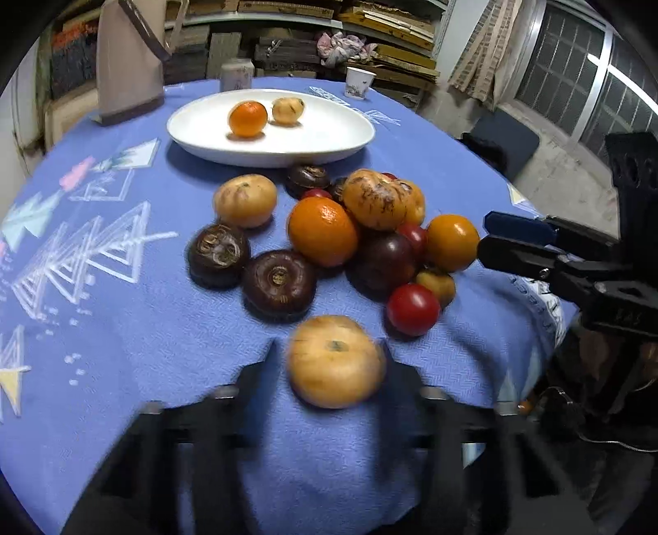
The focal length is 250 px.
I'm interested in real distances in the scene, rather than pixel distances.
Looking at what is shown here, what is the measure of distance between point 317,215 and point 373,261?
0.135 feet

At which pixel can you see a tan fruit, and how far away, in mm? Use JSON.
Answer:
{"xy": [335, 361], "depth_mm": 97}

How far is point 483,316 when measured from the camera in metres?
0.17

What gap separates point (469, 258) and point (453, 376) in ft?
0.24

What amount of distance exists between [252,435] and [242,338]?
66 mm

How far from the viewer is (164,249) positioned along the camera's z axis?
14.8cm

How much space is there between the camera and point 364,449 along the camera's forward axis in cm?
10.1

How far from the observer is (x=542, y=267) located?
91mm

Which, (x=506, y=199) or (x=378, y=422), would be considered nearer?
(x=378, y=422)

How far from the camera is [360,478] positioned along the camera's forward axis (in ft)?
0.30

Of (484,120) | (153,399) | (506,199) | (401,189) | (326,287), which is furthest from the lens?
(484,120)

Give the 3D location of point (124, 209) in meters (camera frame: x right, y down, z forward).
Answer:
(-0.181, -0.062, 0.162)

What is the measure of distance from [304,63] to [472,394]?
1.63 metres

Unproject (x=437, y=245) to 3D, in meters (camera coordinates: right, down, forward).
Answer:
(0.065, -0.021, 0.142)

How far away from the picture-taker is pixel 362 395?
0.10 m

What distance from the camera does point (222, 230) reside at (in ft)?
0.47

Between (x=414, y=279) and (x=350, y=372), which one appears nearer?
(x=350, y=372)

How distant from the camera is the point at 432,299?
5.26 inches
